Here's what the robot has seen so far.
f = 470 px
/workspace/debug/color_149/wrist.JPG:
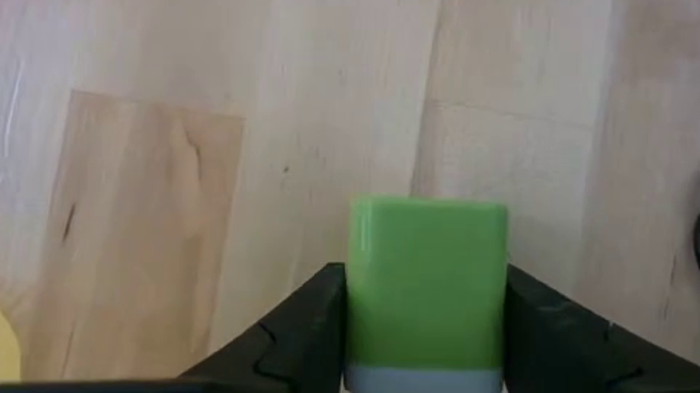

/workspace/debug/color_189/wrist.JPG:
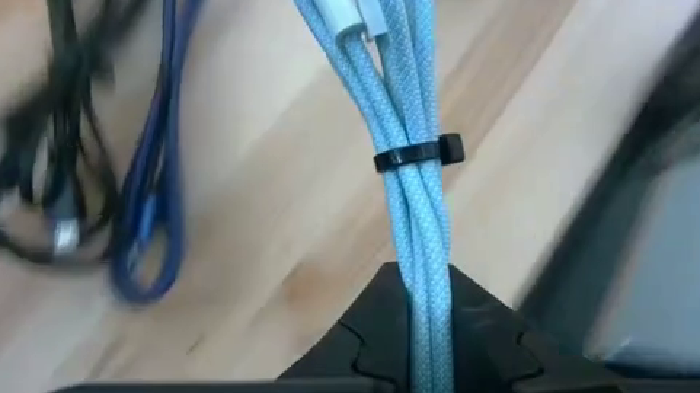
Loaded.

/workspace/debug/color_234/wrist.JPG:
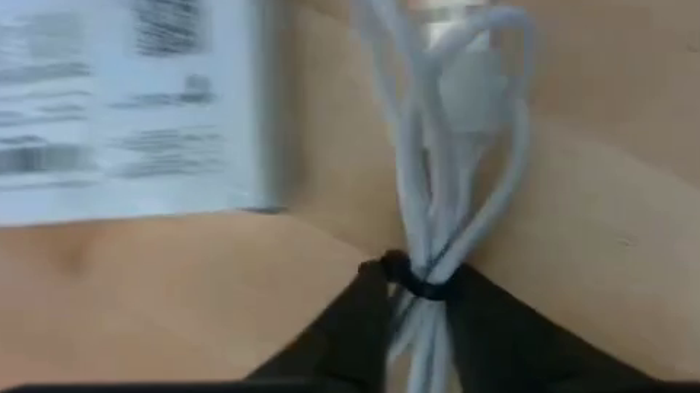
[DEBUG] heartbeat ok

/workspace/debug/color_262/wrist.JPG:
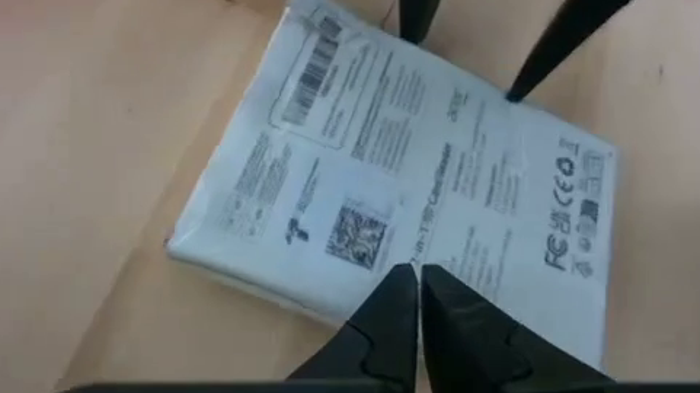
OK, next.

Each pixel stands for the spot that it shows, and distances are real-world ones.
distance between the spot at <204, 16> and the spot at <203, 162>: 4.8 centimeters
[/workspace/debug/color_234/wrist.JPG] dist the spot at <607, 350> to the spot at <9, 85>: 15.2 centimeters
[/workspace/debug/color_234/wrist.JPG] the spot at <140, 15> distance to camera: 11.1 centimeters
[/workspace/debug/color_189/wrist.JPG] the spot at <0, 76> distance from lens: 17.2 centimeters
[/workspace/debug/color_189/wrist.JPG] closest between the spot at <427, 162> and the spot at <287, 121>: The spot at <427, 162>
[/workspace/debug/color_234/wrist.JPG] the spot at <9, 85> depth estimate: 11.7 centimeters
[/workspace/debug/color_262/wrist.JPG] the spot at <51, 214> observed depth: 12.4 centimeters
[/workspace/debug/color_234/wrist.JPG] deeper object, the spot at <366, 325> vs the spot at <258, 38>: The spot at <258, 38>
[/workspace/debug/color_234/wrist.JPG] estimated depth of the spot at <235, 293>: 11.7 centimeters
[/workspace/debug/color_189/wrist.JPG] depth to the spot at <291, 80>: 20.2 centimeters
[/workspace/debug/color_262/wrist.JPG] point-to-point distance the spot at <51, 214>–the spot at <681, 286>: 19.9 centimeters
